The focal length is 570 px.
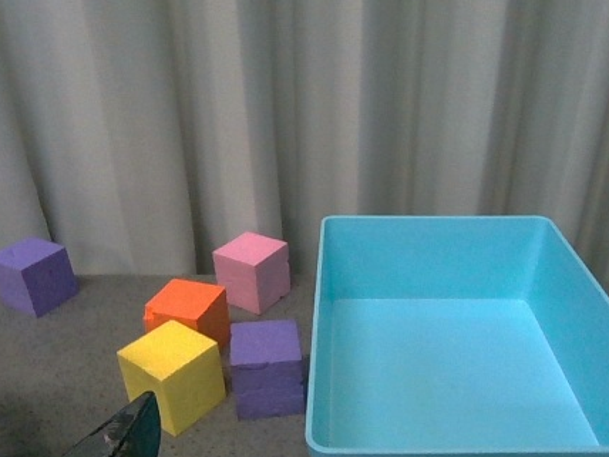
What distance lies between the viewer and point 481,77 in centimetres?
60.8

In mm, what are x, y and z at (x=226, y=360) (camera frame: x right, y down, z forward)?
(-75, 129, 547)

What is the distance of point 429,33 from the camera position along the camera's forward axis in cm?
63.8

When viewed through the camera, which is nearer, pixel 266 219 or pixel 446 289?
pixel 446 289

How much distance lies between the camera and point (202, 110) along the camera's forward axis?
66.9 cm

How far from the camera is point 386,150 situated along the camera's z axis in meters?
0.687

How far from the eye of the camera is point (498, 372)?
517 millimetres

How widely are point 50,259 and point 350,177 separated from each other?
353 millimetres

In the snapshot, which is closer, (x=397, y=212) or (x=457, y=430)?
(x=457, y=430)

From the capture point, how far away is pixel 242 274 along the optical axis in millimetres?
626

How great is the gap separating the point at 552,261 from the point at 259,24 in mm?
387

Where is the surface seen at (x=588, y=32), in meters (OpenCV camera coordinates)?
(0.293, -0.203, 0.586)

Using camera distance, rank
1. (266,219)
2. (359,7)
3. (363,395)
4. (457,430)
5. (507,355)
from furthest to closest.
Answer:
(266,219) > (359,7) > (507,355) > (363,395) > (457,430)

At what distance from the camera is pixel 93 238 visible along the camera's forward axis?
0.722m

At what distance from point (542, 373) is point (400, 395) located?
5.57 inches

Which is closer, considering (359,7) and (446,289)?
(359,7)

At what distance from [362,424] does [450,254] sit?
0.239 meters

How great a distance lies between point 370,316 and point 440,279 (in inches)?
3.68

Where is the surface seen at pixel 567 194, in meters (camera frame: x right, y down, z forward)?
(0.309, -0.040, 0.655)

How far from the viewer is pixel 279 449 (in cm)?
44.4

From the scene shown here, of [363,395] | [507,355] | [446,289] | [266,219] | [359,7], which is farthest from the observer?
[266,219]

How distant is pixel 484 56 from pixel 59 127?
1.559ft

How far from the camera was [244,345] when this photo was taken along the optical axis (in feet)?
1.545
